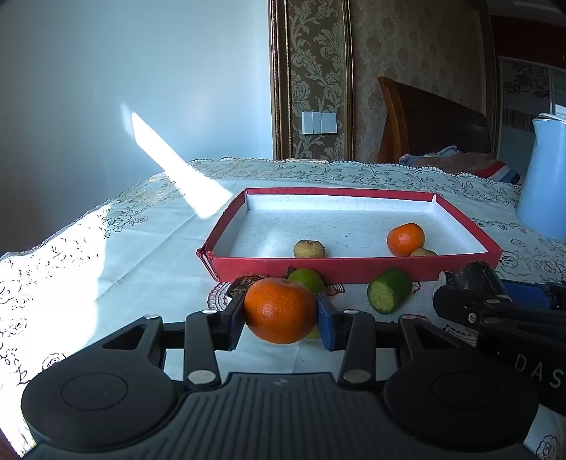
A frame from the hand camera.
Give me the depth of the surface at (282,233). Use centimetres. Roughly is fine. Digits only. 34
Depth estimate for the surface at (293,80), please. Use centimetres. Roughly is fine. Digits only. 87
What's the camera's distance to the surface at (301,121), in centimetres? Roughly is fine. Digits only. 95
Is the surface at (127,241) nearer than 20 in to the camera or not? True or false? true
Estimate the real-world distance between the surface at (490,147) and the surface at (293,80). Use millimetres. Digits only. 2352
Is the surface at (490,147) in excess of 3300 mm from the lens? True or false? false
